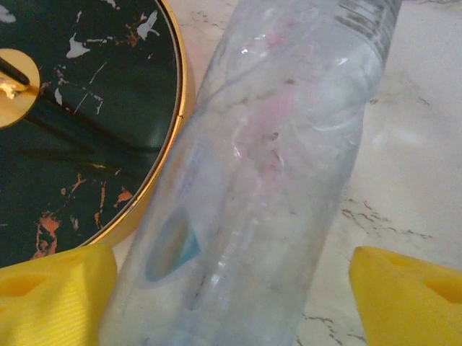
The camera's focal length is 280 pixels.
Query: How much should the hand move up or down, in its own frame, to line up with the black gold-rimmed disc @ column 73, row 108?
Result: up 4.0 centimetres
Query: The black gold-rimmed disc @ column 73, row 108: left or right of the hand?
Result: left
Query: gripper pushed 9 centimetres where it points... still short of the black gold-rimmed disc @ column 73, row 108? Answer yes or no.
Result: no
